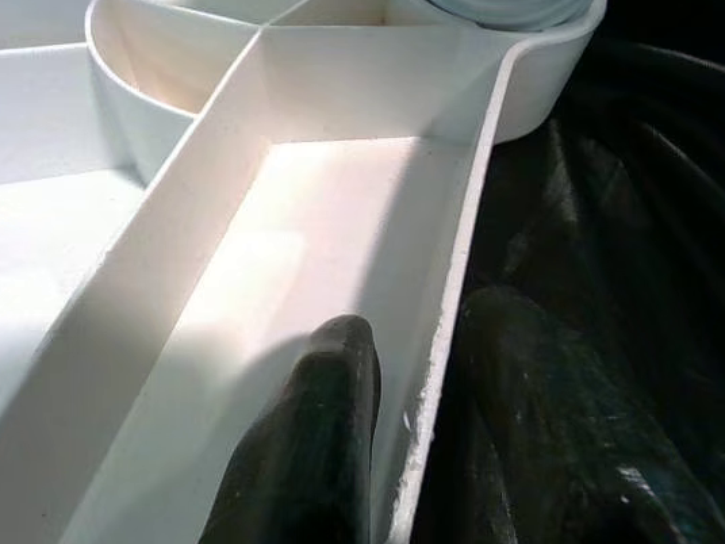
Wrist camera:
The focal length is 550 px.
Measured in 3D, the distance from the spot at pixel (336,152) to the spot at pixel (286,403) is 4.7 in.
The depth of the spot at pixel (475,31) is 5.8 in.
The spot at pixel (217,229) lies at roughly 5.9 in from the camera.
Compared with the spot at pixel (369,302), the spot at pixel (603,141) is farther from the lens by 1.4 in.
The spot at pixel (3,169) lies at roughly 7.0 in from the camera.
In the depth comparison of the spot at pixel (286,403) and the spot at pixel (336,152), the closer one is the spot at pixel (286,403).
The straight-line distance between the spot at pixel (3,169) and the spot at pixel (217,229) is 3.3 in.
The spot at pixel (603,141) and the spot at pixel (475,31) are 2.2 in apart.
